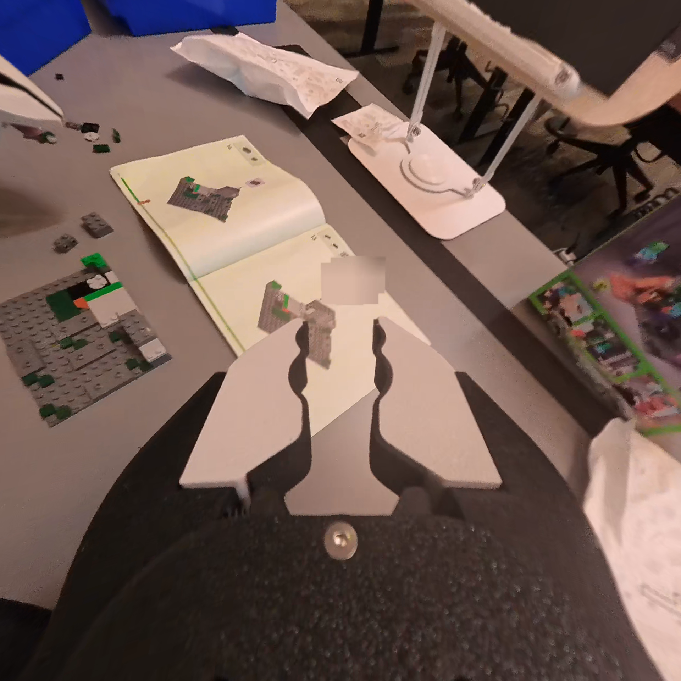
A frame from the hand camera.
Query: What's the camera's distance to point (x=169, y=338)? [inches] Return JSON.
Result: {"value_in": 10.6}
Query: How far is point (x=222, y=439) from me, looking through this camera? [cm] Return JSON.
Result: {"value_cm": 7.2}
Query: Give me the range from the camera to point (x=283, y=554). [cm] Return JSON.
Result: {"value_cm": 4.8}
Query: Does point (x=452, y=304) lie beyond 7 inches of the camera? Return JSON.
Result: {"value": true}
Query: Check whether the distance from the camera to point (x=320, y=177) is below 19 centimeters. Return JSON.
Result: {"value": false}
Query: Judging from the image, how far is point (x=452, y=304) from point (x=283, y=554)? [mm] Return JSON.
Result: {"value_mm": 341}
